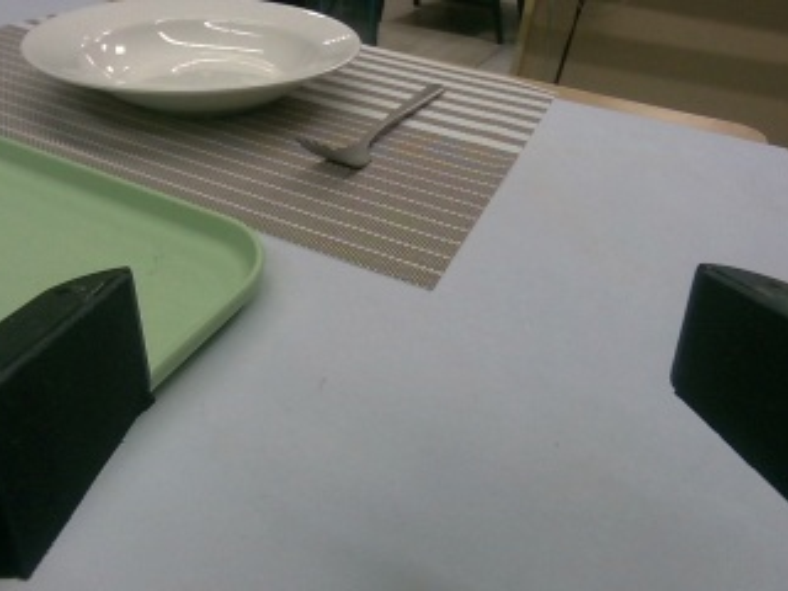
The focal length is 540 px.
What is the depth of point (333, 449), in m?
0.163
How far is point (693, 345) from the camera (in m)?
0.086
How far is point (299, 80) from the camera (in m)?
0.304
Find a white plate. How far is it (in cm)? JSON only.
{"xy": [185, 55], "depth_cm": 40.4}
